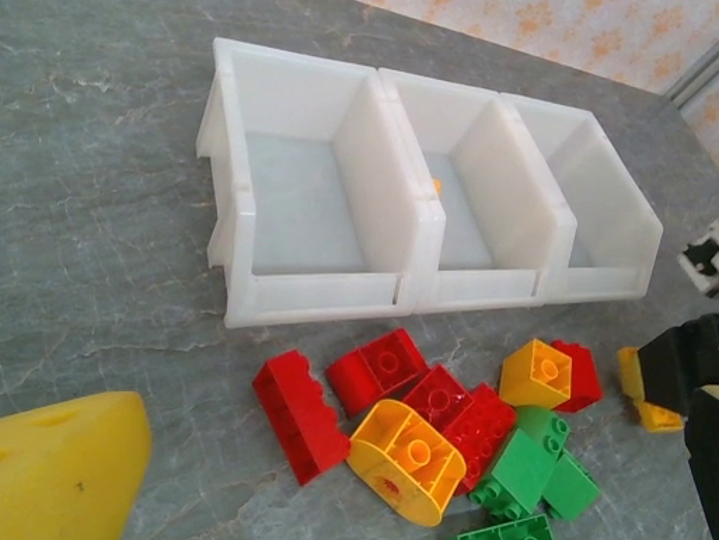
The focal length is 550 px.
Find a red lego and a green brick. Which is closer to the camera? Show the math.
Red lego: at (290, 394), depth ≈ 28.9 cm
Green brick: at (571, 491), depth ≈ 34.0 cm
Depths: 28.9 < 34.0
Closer to the camera: red lego
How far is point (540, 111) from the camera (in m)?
0.502
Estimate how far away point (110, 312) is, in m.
0.302
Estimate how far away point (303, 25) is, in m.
0.550
